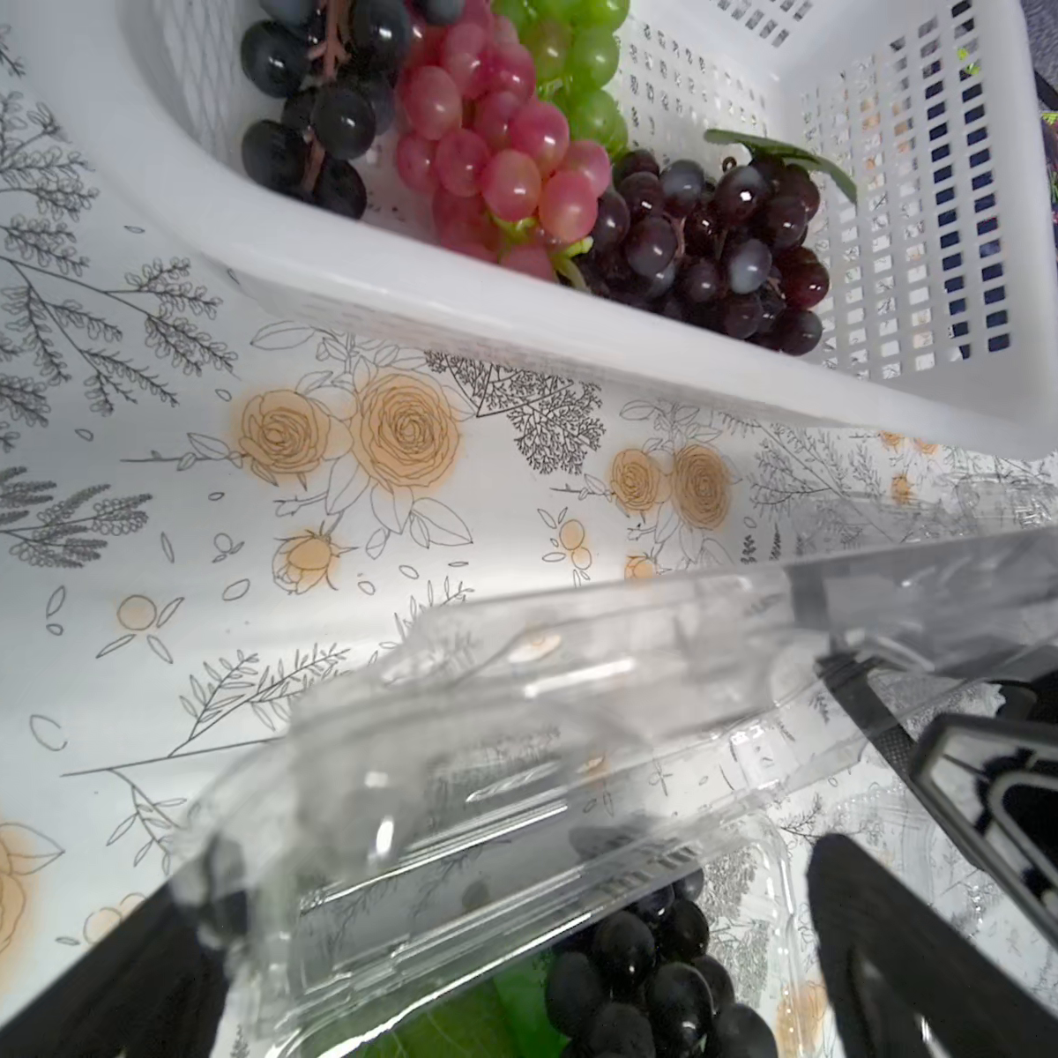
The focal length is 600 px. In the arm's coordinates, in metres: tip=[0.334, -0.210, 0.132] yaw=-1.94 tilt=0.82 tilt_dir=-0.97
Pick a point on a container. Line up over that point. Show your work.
Container: at (573, 743)
Going straight down, the gripper lands at: (336, 750)
Error right in the picture ≈ 0.092 m
Error up in the picture ≈ -0.005 m
Picture right, in the arm's axes = (cos(yaw), sin(yaw)) = (cos(-1.94), sin(-1.94)) = (-0.361, -0.933)
Picture up, in the arm's axes = (-sin(yaw), cos(yaw)) = (0.933, -0.361)
Move = error right × picture right + error up × picture up = 0.092 × (-0.361, -0.933) + (-0.005) × (0.933, -0.361) = (-0.038, -0.084) m
Target = tip + move = (0.334, -0.210) + (-0.038, -0.084) = (0.296, -0.294) m
Length of the move = √((-0.038)² + (-0.084)²) = 0.092 m
Lined up already (within 0.02 m)? 0.092 ≥ 0.02, so no
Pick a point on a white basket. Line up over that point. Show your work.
White basket: at (884, 82)
Going straight down, the gripper lands at: (336, 750)
Error right in the picture ≈ 0.240 m
Error up in the picture ≈ 0.292 m
Picture right, in the arm's axes = (cos(yaw), sin(yaw)) = (cos(-1.94), sin(-1.94)) = (-0.361, -0.933)
Picture up, in the arm's axes = (-sin(yaw), cos(yaw)) = (0.933, -0.361)
Move = error right × picture right + error up × picture up = 0.240 × (-0.361, -0.933) + 0.292 × (0.933, -0.361) = (0.186, -0.329) m
Target = tip + move = (0.334, -0.210) + (0.186, -0.329) = (0.520, -0.539) m
Length of the move = √(0.186² + (-0.329)²) = 0.378 m
Lined up already (within 0.02 m)? 0.378 ≥ 0.02, so no
